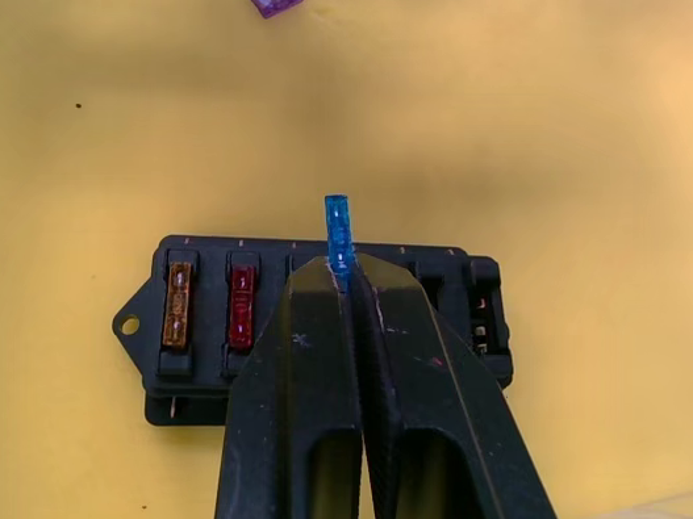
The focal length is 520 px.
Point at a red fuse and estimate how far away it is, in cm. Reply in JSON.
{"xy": [241, 275], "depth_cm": 12.7}
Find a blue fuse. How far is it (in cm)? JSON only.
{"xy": [341, 248], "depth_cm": 9.6}
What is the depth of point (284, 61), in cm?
18.9
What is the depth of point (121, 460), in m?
0.136
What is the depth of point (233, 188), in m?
0.168
